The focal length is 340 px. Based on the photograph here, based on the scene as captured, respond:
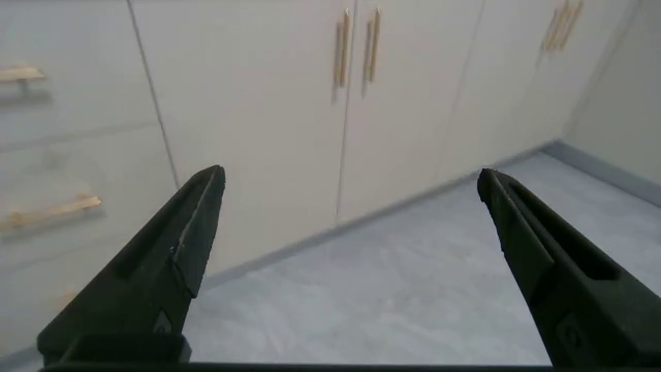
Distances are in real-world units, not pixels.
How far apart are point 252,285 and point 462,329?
61.3 centimetres

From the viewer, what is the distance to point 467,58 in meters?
0.95

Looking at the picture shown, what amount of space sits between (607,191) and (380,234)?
1104 millimetres

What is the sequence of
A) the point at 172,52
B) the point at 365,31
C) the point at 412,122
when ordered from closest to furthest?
the point at 172,52
the point at 365,31
the point at 412,122

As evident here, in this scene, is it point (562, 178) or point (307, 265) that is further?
point (562, 178)

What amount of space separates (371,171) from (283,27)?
51.5 centimetres

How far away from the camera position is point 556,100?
4.655ft

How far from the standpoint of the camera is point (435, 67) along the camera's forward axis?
89.9 centimetres

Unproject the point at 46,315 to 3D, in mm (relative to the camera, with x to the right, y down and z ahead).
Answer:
(-597, 280, 708)

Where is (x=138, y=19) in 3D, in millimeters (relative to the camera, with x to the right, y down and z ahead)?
(-280, -244, 495)

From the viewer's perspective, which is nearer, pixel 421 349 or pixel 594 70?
pixel 421 349

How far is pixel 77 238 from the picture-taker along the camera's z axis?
0.64m

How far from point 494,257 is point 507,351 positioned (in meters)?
0.32

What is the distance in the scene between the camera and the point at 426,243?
1154mm

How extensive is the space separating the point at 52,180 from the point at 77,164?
4.7cm

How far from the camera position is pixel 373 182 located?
105.9 centimetres

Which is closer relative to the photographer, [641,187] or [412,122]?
[412,122]

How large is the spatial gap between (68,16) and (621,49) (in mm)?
1756

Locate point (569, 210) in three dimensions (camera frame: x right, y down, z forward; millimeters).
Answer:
(977, 108, 1350)

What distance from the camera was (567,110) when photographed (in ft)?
5.05

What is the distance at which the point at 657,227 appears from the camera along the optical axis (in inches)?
52.37

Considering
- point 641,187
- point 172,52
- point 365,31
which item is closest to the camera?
point 172,52

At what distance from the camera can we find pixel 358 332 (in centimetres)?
91.1
